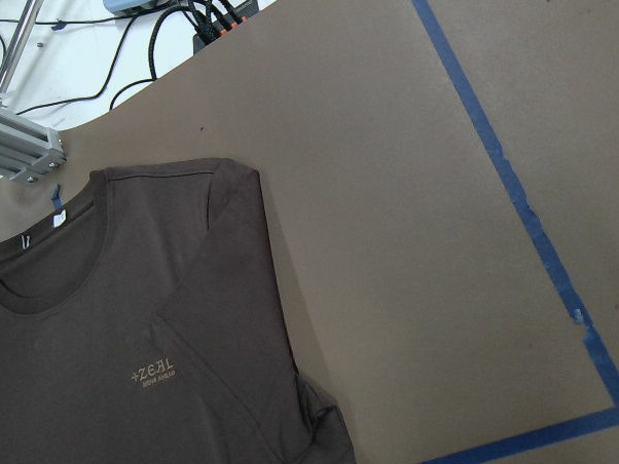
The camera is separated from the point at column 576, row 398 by twenty-nine centimetres.
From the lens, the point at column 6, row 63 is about seventy centimetres away.
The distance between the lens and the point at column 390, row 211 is thirty-six centimetres.
